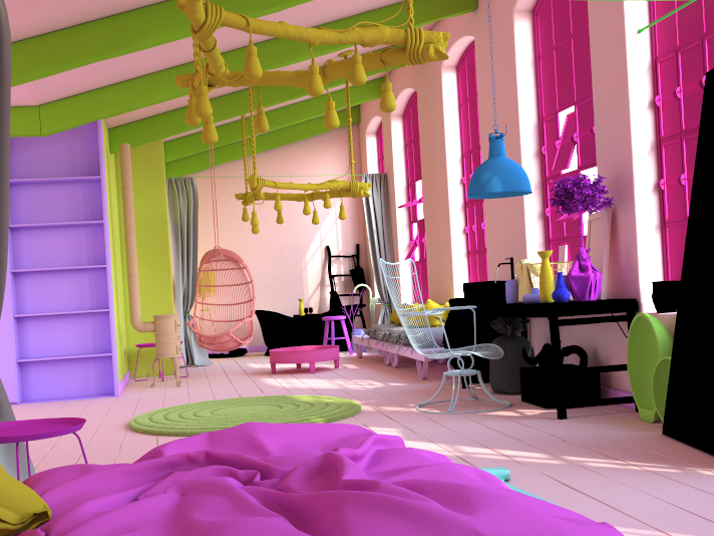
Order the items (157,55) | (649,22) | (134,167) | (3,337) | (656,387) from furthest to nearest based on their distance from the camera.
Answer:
(134,167)
(3,337)
(157,55)
(649,22)
(656,387)

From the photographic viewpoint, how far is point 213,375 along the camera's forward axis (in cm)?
1116

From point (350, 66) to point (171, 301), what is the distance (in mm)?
6782

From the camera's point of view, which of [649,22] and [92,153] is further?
[92,153]

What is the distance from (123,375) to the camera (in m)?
10.5

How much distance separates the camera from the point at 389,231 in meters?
13.6

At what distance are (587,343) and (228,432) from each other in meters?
4.52

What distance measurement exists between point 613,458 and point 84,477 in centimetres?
304

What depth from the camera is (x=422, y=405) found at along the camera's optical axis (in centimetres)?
736

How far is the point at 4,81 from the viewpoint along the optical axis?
194 inches

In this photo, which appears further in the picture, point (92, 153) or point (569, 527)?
point (92, 153)

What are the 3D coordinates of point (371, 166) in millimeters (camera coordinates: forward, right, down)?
(15089, 242, -1714)

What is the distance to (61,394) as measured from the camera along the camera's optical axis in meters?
9.45

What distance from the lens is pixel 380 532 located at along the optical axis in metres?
2.31

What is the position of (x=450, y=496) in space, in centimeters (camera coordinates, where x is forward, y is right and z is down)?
(259, 27, 67)

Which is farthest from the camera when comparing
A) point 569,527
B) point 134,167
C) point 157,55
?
point 134,167

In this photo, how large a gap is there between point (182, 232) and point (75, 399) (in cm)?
422

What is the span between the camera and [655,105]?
6.52 metres

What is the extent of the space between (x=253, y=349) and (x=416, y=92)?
524 cm

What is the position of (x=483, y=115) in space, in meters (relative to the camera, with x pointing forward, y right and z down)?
(9.42, 1.33, -1.59)

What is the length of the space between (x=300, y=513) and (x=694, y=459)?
293cm

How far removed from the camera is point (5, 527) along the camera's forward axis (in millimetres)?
2583

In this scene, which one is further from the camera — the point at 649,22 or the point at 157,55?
the point at 157,55
